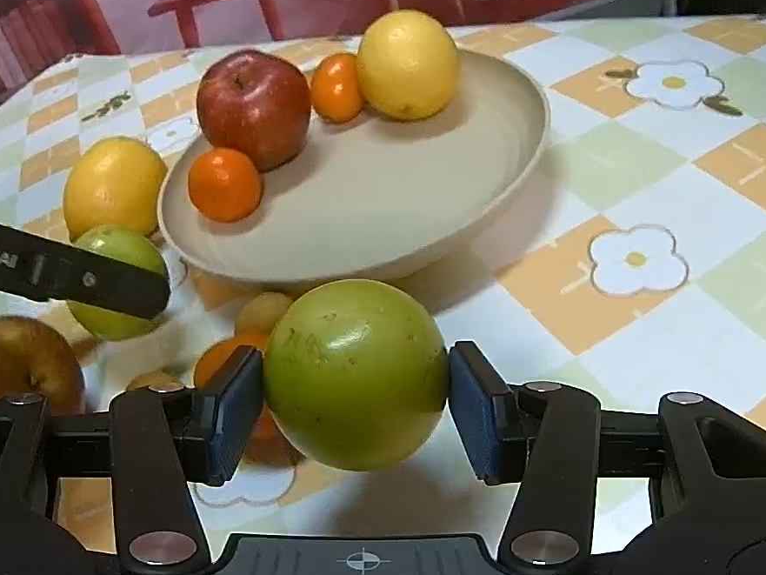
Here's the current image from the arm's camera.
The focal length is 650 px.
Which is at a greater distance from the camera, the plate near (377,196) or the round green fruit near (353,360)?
I think the plate.
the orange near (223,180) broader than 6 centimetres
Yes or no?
No.
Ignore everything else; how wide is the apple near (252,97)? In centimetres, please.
6.4 centimetres or so.
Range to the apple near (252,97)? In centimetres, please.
32.0 centimetres from the camera.
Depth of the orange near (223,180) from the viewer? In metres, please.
Roughly 0.309 metres.
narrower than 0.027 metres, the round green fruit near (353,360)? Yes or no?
No.
